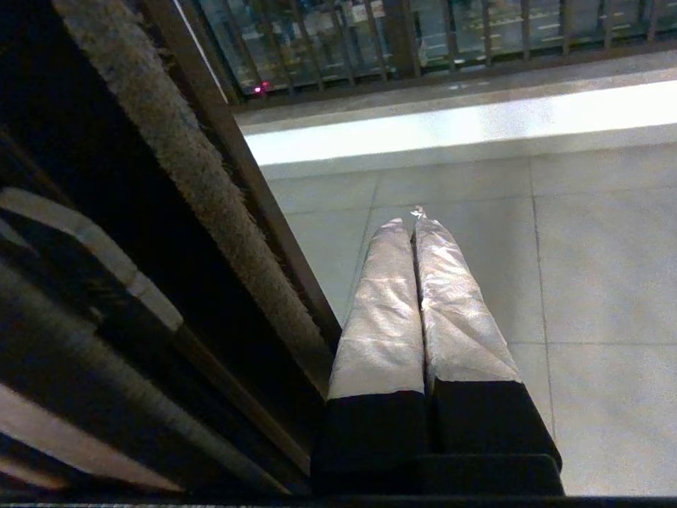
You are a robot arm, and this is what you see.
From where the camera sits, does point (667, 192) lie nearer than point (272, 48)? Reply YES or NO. YES
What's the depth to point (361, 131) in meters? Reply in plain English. It's 1.85 metres away.
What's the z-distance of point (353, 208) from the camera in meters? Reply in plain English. The camera is 1.80 metres from point (353, 208).
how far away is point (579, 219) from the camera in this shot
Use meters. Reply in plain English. That's 1.42 metres.
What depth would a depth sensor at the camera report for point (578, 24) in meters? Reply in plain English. Point (578, 24) sits about 1.49 metres away.
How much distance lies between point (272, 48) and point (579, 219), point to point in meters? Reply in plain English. Looks like 1.33 metres.
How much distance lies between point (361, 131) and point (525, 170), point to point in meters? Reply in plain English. Approximately 0.65 metres.
